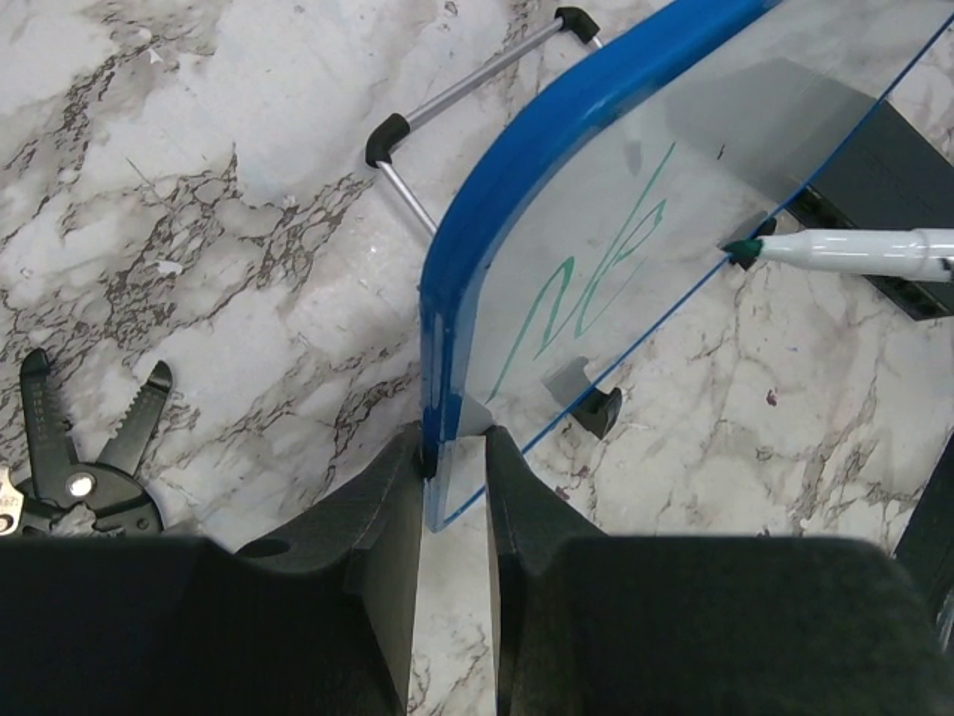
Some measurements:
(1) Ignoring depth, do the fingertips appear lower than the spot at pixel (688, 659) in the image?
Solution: no
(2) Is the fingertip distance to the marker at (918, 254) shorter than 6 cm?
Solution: no
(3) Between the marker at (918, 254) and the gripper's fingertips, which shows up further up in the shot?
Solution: the marker at (918, 254)
